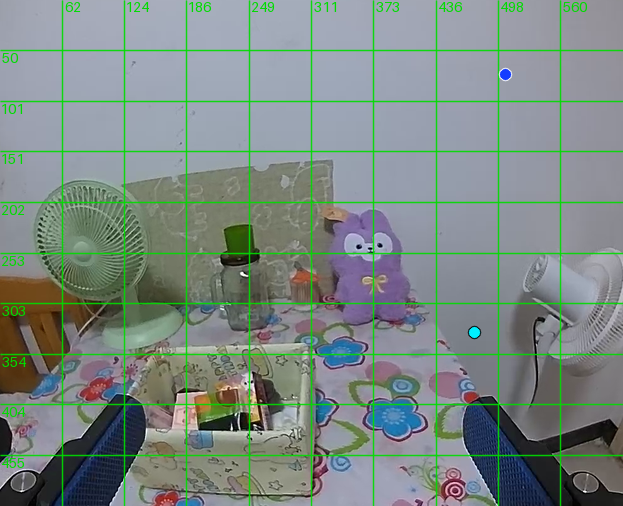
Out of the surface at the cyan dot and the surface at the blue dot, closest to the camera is the surface at the blue dot.
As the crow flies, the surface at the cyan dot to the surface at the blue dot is 61.8 cm.
